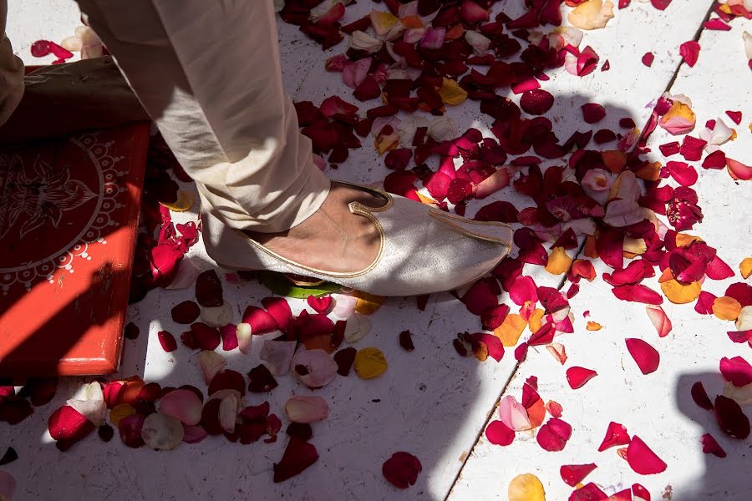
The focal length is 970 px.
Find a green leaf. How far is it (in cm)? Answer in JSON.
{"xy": [293, 289], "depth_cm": 96.3}
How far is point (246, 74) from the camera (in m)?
0.701
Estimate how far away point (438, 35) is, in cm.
108.9
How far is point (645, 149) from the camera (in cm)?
102.6
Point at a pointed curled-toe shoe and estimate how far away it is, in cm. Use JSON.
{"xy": [399, 255], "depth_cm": 89.6}
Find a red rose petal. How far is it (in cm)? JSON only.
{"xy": [295, 459], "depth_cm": 89.0}
